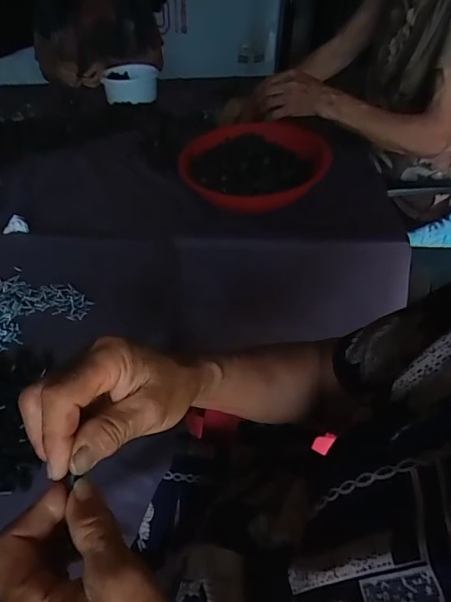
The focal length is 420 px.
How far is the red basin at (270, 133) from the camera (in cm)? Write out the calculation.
Opposite edges: (177, 165), (330, 165)
Real size ≈ 26.7 cm
Apparent size = 330 - 177 = 153 px
Distance from the camera = focal length × real size / apparent size = 420 × 26.7 / 153 = 73.3 cm
